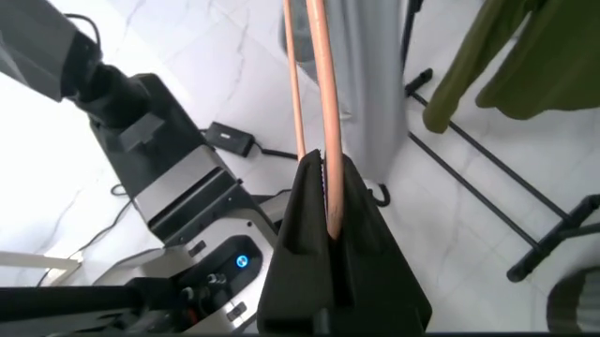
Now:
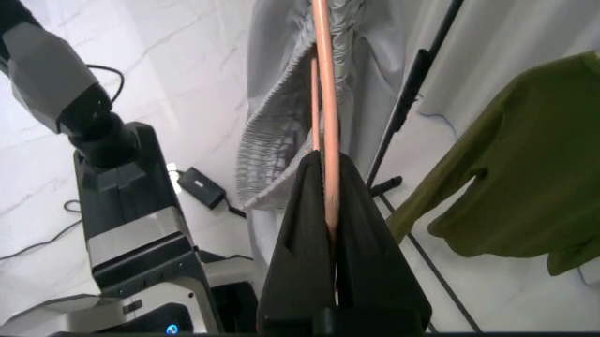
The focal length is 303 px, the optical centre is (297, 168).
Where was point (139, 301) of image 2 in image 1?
[201, 242]
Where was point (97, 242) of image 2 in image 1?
[142, 199]
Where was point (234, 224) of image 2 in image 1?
[272, 164]
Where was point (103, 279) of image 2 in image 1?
[161, 231]
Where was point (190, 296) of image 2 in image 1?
[249, 225]
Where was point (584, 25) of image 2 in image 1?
out of view
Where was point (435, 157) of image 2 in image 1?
[464, 36]
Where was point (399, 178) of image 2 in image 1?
[429, 70]
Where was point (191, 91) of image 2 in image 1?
[187, 46]
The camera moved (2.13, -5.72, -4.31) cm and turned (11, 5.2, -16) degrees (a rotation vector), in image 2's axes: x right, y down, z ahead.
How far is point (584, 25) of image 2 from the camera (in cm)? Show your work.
Match in image 1: out of view, so can't triangulate
Depth ~ 91.2 cm
